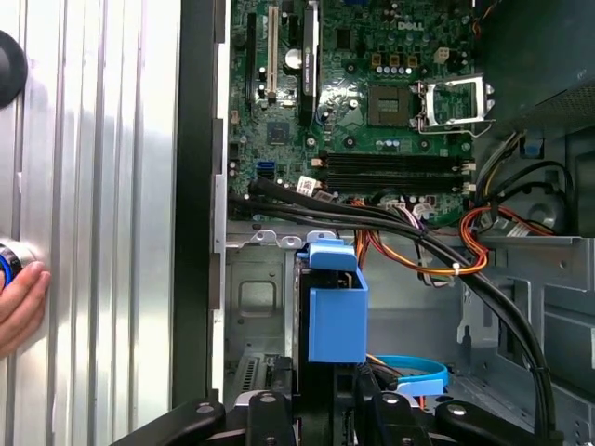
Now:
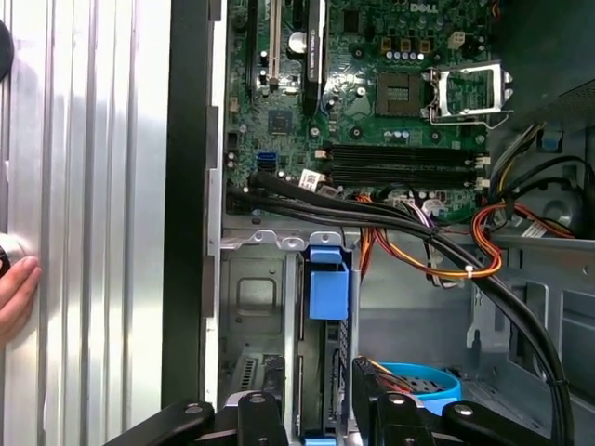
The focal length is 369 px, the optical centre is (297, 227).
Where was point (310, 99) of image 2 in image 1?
[305, 111]
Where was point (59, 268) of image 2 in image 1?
[69, 273]
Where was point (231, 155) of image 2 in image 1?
[232, 164]
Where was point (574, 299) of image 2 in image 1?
[554, 293]
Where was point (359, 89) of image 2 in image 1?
[352, 102]
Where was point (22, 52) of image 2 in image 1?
[35, 71]
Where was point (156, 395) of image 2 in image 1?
[163, 396]
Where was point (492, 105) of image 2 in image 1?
[476, 115]
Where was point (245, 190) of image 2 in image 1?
[246, 196]
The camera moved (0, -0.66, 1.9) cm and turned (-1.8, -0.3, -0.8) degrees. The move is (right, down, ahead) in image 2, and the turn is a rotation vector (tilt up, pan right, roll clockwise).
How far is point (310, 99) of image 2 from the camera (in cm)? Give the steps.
Match in image 1: (305, 111)
Lens distortion: small
With the camera's turn undone = (305, 111) rotated by (1.8, 0.3, 0.8) degrees = (309, 98)
Parallax in x = 309 - 310 = -1 px, too small to triangulate
Depth: about 28.1 cm
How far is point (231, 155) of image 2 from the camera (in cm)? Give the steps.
Match in image 1: (232, 164)
Lens distortion: small
With the camera's turn undone = (232, 164) rotated by (1.8, 0.3, 0.8) degrees = (235, 151)
Parallax in x = 235 - 231 = 4 px, too small to triangulate
Depth: about 33.1 cm
